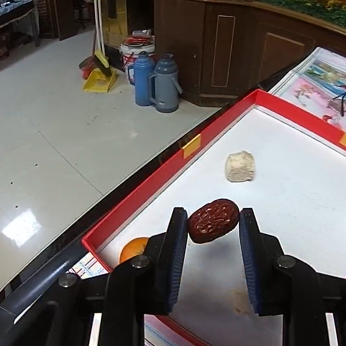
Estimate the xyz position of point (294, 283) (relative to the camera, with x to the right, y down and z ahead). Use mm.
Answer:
(37, 36, 65)

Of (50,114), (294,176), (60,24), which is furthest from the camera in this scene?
(60,24)

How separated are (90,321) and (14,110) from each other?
2.196 metres

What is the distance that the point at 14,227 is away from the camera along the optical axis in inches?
41.23

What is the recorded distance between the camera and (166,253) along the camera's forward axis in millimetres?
90

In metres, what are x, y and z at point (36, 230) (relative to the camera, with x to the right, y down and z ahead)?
(-0.668, 0.284, 1.043)

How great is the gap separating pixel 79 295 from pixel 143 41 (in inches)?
70.80

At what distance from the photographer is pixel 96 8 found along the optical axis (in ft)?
4.737

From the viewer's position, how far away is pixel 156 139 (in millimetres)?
1424

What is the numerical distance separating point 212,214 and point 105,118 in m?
1.566

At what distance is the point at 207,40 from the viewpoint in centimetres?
125.4

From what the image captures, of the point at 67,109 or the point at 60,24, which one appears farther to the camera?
the point at 60,24

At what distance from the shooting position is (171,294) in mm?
75

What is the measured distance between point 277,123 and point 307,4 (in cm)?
113.2

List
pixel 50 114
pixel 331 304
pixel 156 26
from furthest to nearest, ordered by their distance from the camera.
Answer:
pixel 50 114
pixel 156 26
pixel 331 304

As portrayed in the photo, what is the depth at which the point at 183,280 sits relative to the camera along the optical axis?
6.43 inches

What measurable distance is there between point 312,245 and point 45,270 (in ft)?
0.718

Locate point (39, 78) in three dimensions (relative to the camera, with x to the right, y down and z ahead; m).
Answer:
(-1.361, -0.874, 2.057)

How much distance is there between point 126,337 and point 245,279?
13.0 cm

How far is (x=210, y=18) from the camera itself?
1154 mm

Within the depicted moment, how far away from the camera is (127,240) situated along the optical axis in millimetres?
184

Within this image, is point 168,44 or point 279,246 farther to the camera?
point 168,44
